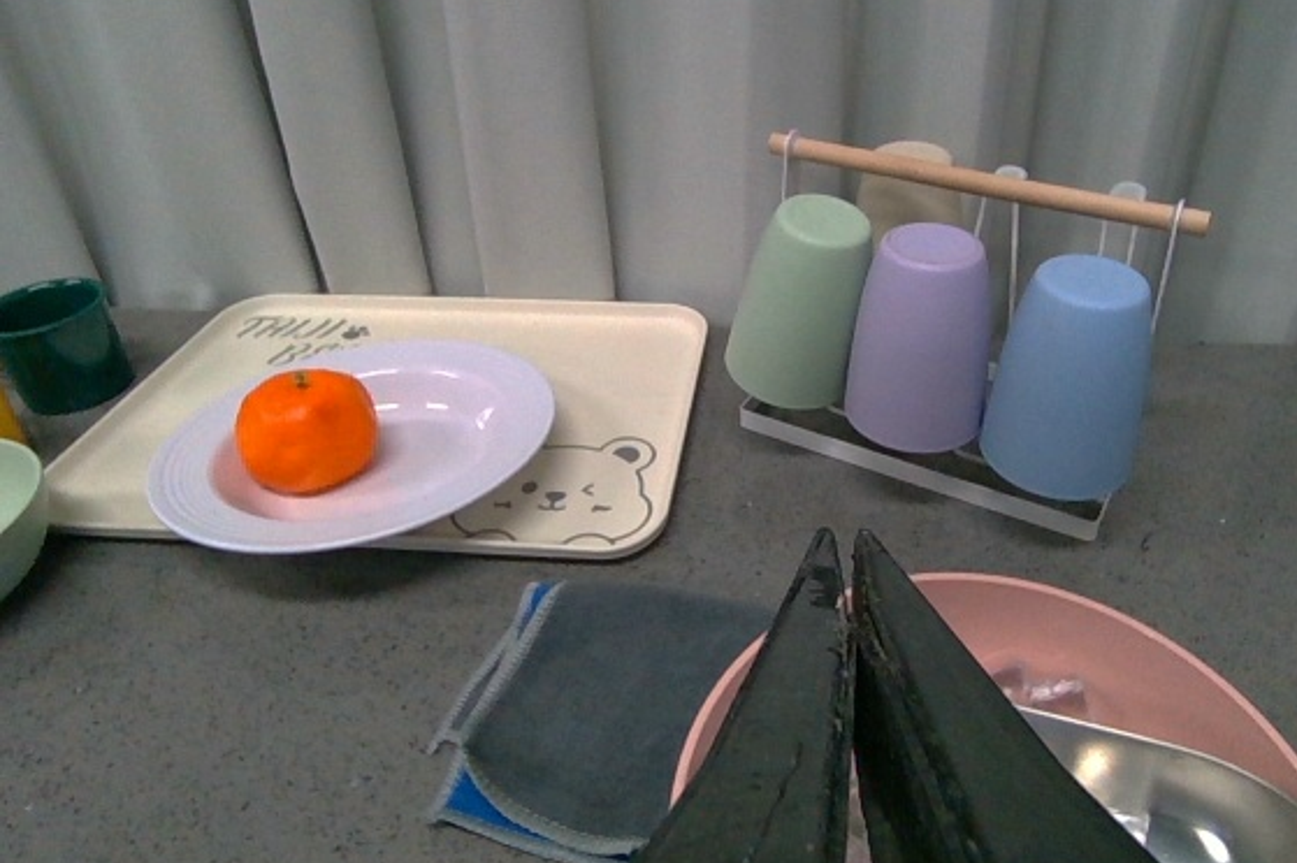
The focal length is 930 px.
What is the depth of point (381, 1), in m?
0.634
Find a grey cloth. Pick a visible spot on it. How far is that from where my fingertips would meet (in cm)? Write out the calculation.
Where the fingertips would meet: pixel (815, 553), depth ≈ 10.0 cm
Grey cloth: pixel (569, 722), depth ≈ 40.0 cm
Forward = object depth - fingertip depth = 40.0 - 10.0 = 30.0 cm
Right of the fingertips ≈ -8.3 cm
Down from the fingertips ≈ 14.2 cm
Distance = √(forward² + right² + down²) = √(30.0² + (-8.3)² + 14.2²) = 34.2 cm
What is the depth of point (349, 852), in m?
0.363
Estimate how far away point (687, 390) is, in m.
0.634
